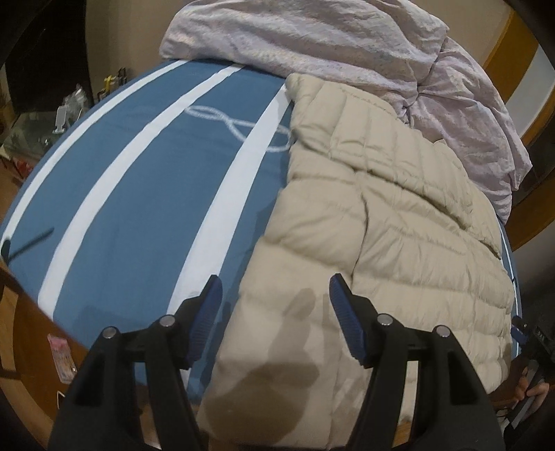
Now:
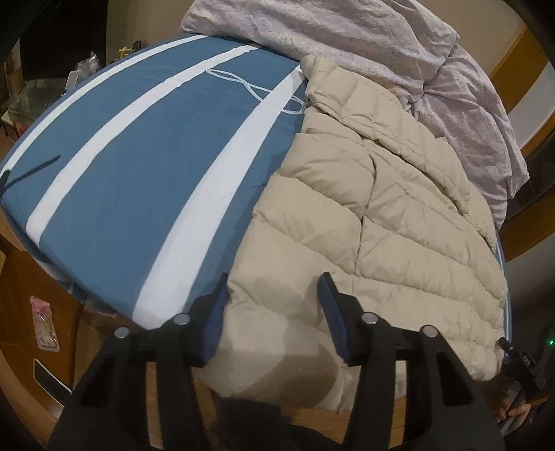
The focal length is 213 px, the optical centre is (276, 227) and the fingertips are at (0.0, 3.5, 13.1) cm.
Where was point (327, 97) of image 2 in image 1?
[313, 128]
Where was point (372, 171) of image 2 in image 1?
[363, 218]
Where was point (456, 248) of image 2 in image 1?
[455, 277]
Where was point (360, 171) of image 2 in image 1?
[350, 224]
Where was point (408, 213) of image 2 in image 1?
[402, 257]
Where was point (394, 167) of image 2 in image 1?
[389, 201]
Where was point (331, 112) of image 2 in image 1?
[318, 146]
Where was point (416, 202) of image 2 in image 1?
[412, 240]
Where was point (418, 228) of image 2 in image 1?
[413, 269]
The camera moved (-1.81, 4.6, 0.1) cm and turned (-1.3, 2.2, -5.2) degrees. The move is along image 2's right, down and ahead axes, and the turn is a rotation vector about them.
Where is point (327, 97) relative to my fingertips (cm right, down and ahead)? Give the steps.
Match in image 1: (313, 128)
Lens distortion: too large to triangulate
Depth ≈ 22.3 cm
Right of the camera ≈ 6.3 cm
Down from the camera ≈ -16.0 cm
From the fingertips = (right, down, depth) - fingertips = (6.3, -16.0, 22.3) - (0.0, 3.5, 13.1) = (6.3, -19.5, 9.2) cm
Between the fingers? no
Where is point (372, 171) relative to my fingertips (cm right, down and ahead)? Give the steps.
Match in image 1: (363, 218)
Lens distortion: too large to triangulate
Depth ≈ 17.3 cm
Right of the camera ≈ 8.6 cm
Down from the camera ≈ -5.0 cm
From the fingertips = (right, down, depth) - fingertips = (8.6, -5.0, 17.3) - (0.0, 3.5, 13.1) = (8.6, -8.5, 4.2) cm
Between the fingers? no
